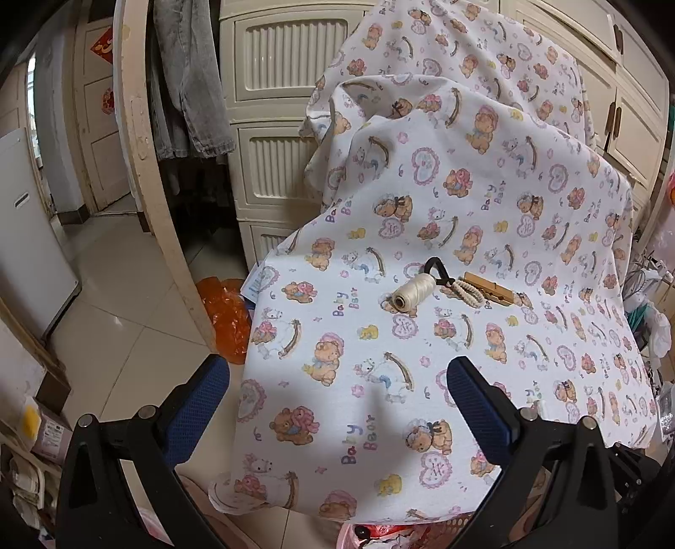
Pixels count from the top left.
<question>What's the depth of the spot at pixel (407, 111) in this frame?</question>
<answer>0.204 meters</answer>
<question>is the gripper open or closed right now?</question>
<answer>it's open, with a wide gap between the two fingers.</answer>
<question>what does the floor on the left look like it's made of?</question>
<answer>glossy beige tiles</answer>
<question>what depth is the orange bag at (228, 312) at</question>
<answer>0.615 meters</answer>
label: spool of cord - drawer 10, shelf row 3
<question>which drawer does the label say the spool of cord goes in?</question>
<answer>the label says it goes in drawer 10.</answer>
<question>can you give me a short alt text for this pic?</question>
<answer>robot gripper facing a cloth-covered surface at home</answer>
